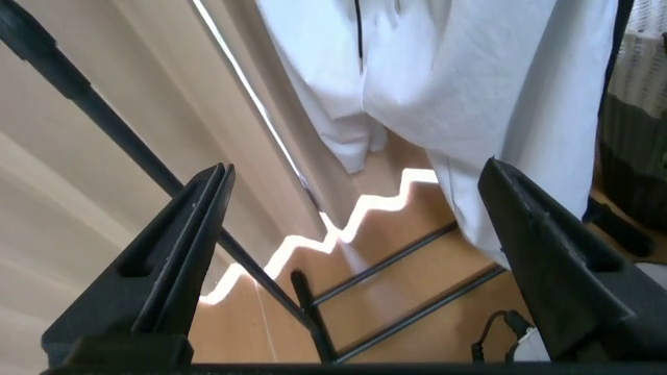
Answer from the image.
the surface at (633,124) range from camera	67.0cm
farther object (the surface at (159,200) | the surface at (397,266))	the surface at (397,266)
the surface at (637,85) depth from viewpoint	62.2cm
the surface at (378,221) z-depth	100.8cm
distance from camera to the surface at (575,35)	26.0cm
the surface at (254,74) z-depth	62.2cm
distance from the surface at (637,85) to the surface at (254,74)	70.7cm
